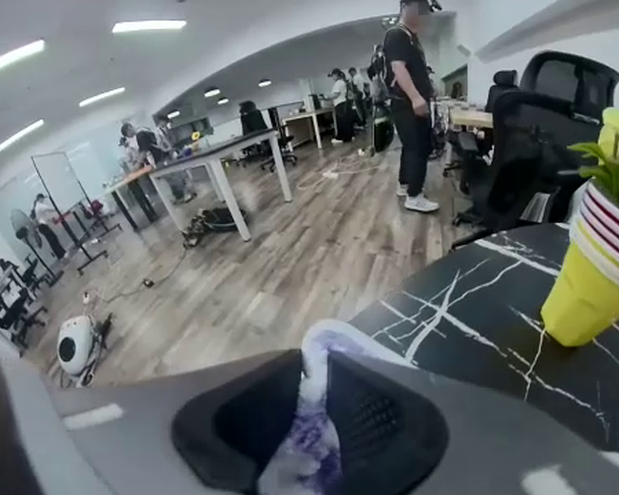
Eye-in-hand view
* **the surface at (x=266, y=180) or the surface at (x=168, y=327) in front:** surface at (x=168, y=327)
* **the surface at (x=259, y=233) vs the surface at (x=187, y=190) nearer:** surface at (x=259, y=233)
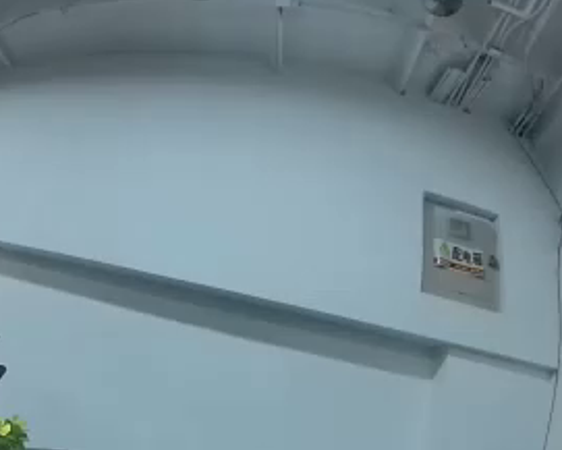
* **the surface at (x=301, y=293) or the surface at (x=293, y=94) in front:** surface at (x=301, y=293)
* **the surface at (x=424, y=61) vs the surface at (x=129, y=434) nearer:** surface at (x=129, y=434)
